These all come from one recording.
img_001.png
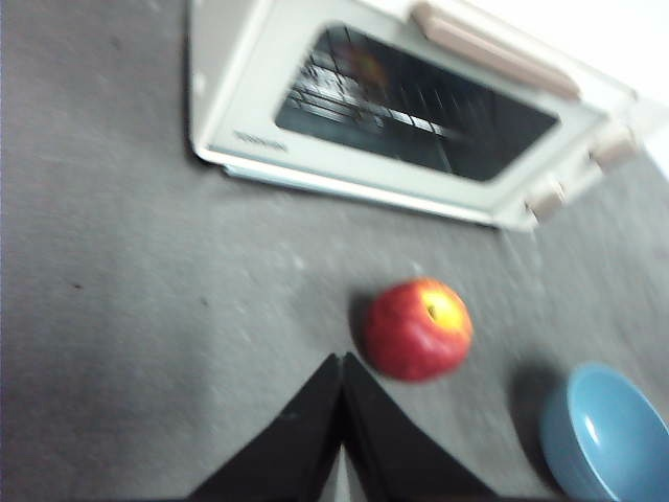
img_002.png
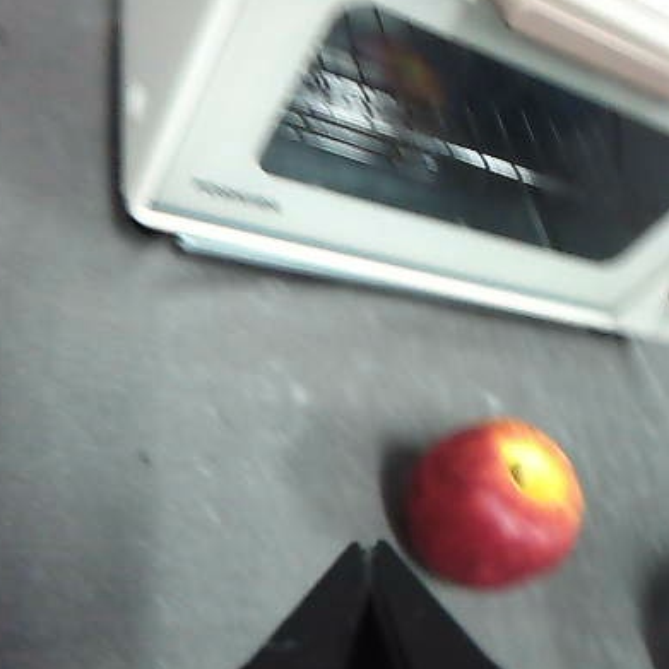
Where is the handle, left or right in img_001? Right.
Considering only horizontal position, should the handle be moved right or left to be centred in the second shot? Left.
